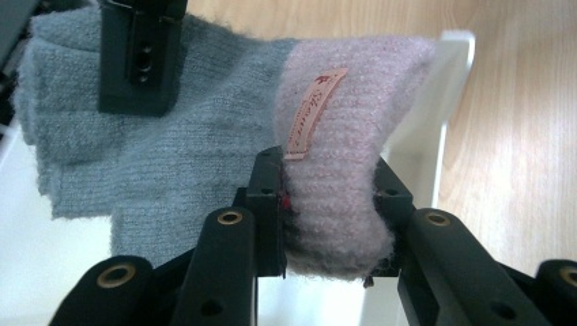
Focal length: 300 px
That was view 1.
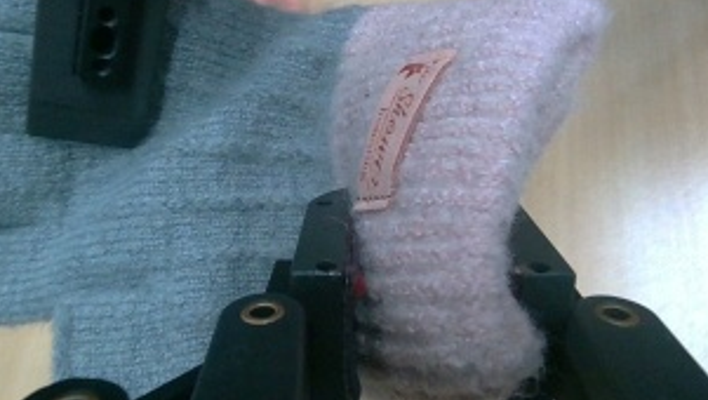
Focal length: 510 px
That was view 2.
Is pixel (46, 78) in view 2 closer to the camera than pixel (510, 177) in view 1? Yes.
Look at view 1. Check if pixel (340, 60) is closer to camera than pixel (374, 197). No.
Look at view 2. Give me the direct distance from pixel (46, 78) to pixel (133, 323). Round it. ~5 centimeters.
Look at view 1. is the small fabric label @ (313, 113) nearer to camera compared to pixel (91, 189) Yes.
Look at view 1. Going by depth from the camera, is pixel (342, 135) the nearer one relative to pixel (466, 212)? Yes.
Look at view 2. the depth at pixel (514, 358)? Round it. ~7 centimeters.
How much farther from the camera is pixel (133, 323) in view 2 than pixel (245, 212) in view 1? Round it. 4 centimeters.
